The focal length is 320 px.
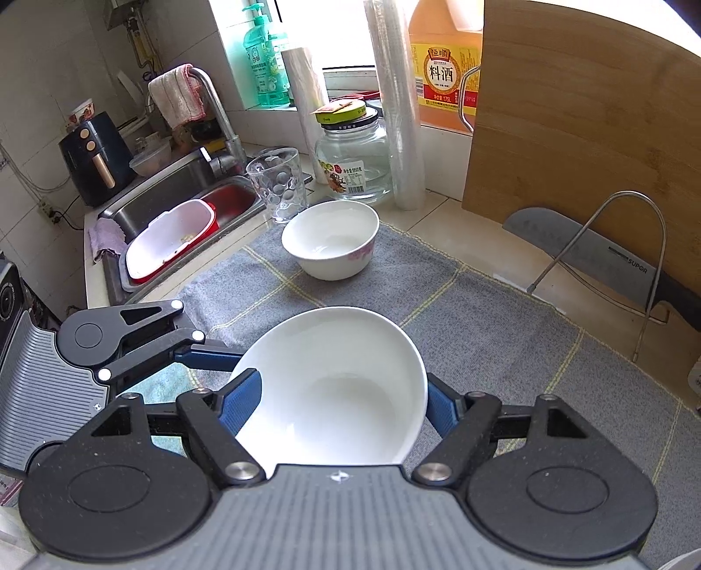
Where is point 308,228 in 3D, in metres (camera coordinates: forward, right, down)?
(0.405, -0.039, -0.086)

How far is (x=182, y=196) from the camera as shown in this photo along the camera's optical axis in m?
0.962

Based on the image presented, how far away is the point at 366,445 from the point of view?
0.455 feet

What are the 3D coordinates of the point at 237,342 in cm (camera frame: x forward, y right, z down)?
(34.5, -11.1, 4.9)

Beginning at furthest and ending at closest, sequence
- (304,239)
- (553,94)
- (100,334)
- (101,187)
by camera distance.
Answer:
(101,187)
(304,239)
(553,94)
(100,334)

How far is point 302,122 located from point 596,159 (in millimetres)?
436

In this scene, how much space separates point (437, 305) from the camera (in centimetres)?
33.2

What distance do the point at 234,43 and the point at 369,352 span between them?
2.811ft

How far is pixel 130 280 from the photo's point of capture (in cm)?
52.8

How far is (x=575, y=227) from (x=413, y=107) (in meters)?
0.239

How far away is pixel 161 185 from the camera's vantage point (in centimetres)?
91.1

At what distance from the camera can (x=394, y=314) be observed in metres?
0.336

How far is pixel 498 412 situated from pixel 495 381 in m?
0.205

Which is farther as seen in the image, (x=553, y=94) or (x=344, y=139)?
(x=344, y=139)

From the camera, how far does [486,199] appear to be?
32.0cm

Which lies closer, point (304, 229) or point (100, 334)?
point (100, 334)

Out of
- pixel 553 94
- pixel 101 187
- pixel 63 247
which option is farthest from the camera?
pixel 63 247

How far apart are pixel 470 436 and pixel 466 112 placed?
415 millimetres

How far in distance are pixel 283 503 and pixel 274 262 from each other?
396 millimetres

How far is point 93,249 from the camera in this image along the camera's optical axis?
0.637 m

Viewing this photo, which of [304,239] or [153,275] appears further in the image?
[153,275]

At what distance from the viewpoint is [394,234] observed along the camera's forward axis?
0.416 meters

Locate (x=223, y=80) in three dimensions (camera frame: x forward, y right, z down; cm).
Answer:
(72.3, -31.9, -59.8)
